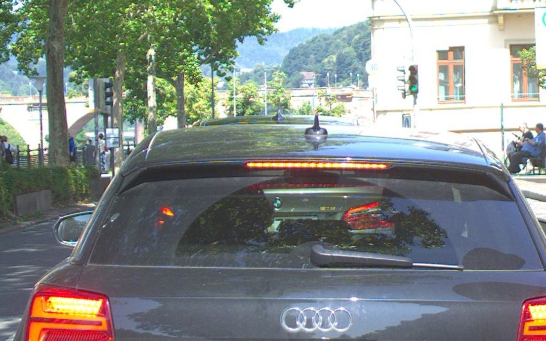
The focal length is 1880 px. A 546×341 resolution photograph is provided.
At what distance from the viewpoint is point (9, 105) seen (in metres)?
39.6

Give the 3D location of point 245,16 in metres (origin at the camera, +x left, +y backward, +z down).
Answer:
(1.18, -79.33, -6.47)

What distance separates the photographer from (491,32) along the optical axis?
6850cm

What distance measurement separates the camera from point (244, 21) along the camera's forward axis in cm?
7934

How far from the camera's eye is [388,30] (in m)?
69.5

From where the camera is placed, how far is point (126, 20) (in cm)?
7187

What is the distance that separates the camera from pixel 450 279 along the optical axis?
16.4 feet

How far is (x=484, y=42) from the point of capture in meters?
68.6

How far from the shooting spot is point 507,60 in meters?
68.5

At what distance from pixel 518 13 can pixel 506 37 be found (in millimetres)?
1172

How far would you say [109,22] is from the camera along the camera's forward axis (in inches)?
2807

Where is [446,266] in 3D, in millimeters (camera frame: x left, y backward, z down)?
(-491, -5288, 270)

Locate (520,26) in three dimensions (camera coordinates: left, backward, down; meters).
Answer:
(-9.01, -68.27, -5.24)

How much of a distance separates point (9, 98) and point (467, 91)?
3192cm
